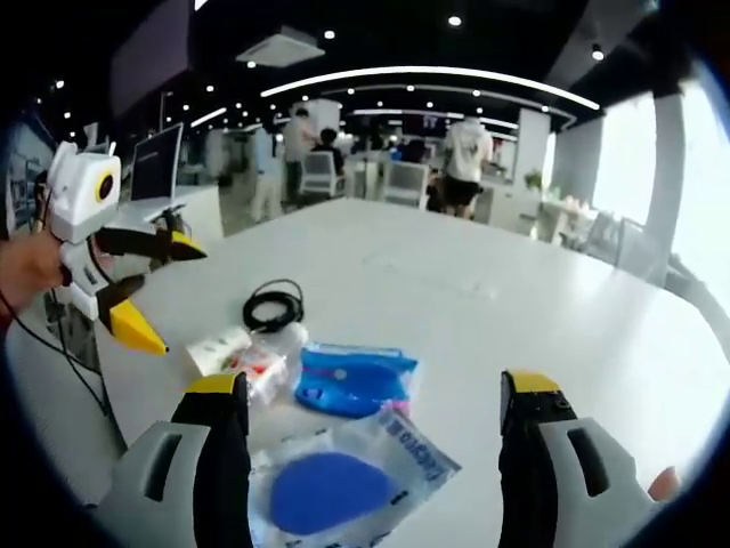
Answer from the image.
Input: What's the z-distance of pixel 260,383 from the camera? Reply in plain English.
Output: The depth is 8.2 inches.
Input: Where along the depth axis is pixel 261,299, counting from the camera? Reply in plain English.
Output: 15.6 inches, roughly.
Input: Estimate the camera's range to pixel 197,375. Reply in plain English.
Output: Around 9.5 inches.
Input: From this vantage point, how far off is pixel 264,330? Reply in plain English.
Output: It's about 13.0 inches away.
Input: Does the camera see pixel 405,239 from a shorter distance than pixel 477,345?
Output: Nope.
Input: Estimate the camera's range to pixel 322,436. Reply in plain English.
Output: Roughly 7.5 inches from the viewpoint.
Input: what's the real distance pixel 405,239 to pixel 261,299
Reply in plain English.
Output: Estimated: 18.2 inches.
